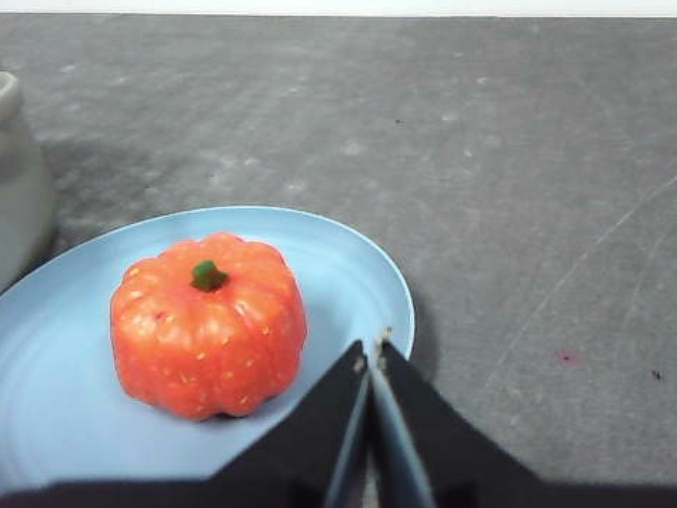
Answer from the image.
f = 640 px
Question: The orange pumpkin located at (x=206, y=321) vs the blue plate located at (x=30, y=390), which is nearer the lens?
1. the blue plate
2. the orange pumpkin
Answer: 2

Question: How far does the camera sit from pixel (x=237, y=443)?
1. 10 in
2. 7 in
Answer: 1

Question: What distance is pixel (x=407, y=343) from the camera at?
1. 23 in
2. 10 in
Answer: 2

